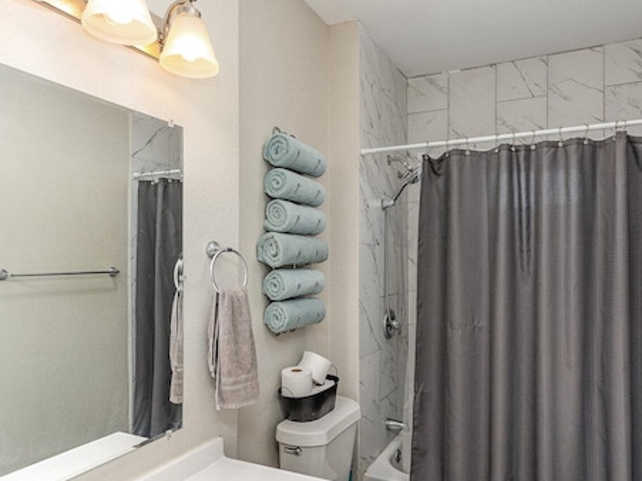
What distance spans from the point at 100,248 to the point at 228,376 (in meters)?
0.52

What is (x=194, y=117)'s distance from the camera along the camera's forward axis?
55.1 inches

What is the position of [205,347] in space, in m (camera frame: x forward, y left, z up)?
(1.39, 0.34, -0.33)

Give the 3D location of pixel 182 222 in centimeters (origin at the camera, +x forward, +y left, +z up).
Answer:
(135, 40, 5)

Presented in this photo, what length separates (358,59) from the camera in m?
2.20

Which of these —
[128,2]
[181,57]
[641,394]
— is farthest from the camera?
[641,394]

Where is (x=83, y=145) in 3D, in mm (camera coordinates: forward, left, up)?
(1124, 555, 224)

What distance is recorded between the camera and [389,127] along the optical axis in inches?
99.9

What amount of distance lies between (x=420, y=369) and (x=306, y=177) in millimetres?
1022

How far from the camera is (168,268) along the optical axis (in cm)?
130

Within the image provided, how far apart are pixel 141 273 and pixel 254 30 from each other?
1.05 metres

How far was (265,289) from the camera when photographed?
1.73m

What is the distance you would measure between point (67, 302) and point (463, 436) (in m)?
1.60

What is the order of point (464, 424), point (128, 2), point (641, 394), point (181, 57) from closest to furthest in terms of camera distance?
point (128, 2) < point (181, 57) < point (641, 394) < point (464, 424)

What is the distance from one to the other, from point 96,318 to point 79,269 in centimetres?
13

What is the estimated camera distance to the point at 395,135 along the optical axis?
8.61ft

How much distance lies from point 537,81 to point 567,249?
1.26 metres

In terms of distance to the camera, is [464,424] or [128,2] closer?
[128,2]

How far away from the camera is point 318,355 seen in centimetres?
198

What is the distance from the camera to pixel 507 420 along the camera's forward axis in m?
1.79

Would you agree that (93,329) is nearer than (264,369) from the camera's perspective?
Yes

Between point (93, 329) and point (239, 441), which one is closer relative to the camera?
point (93, 329)

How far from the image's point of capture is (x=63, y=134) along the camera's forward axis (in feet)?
3.56
